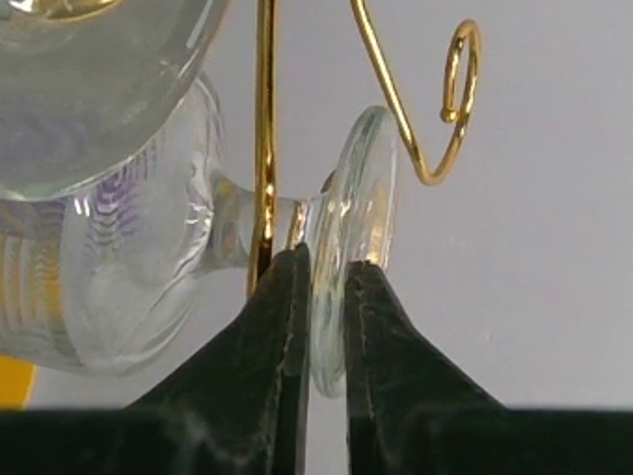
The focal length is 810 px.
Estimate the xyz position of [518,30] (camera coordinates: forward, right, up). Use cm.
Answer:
(63.9, 16.5, 16.9)

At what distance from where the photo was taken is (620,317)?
560 millimetres

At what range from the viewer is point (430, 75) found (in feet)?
2.125

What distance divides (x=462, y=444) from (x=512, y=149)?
1.977ft

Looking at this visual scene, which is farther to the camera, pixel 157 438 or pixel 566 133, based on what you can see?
pixel 566 133

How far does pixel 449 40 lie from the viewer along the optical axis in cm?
65.1

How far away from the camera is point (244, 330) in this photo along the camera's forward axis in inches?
4.13

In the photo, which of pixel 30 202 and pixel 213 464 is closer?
pixel 213 464

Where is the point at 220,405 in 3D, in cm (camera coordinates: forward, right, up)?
(8.1, -0.9, -1.6)

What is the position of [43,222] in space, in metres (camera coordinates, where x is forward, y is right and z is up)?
(0.137, -0.046, 0.003)

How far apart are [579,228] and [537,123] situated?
0.089 m

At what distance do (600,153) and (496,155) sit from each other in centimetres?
7.7

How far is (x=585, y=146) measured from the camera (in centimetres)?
59.9

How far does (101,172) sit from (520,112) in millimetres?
527

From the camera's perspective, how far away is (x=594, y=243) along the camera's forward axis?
0.578 m

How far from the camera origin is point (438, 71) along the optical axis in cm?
64.6

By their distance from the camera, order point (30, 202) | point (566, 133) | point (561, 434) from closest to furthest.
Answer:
point (561, 434) < point (30, 202) < point (566, 133)

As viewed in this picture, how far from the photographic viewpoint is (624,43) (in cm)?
61.4

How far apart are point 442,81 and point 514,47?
2.53 inches

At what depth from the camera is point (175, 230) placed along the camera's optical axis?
158 mm

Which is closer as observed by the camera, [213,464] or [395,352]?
[213,464]

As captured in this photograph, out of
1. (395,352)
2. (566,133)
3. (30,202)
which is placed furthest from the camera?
(566,133)
